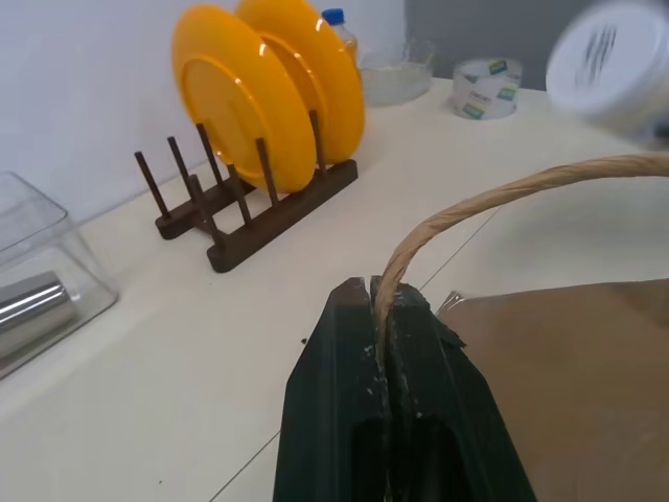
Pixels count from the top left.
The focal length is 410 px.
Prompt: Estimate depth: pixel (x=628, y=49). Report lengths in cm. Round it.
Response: 19 centimeters

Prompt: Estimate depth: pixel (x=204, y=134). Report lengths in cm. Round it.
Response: 42 centimeters

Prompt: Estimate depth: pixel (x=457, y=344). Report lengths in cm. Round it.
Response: 7 centimeters

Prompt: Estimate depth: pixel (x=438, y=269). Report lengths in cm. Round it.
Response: 35 centimeters

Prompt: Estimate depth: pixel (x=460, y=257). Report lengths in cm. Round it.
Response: 36 centimeters

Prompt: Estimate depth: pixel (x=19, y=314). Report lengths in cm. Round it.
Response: 33 centimeters

